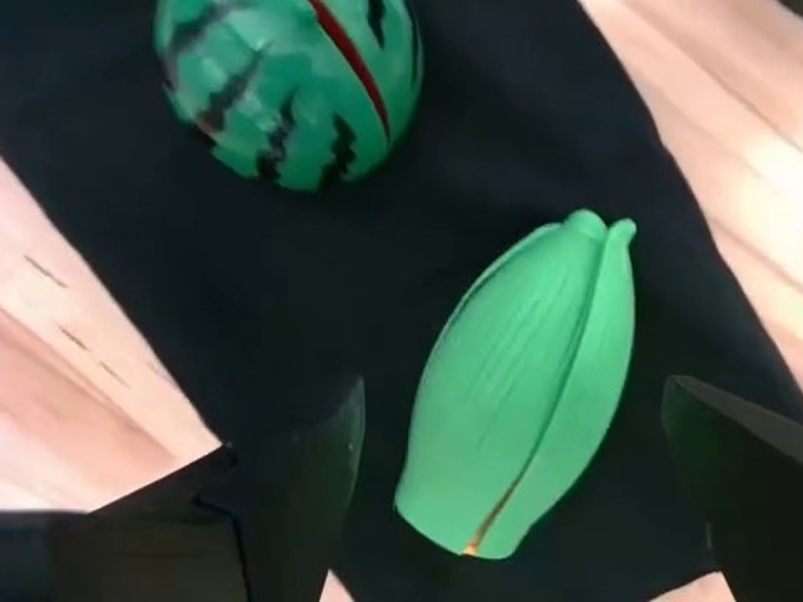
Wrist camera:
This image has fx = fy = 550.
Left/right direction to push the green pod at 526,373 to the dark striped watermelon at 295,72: left.
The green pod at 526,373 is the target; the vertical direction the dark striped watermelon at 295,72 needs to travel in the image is down.
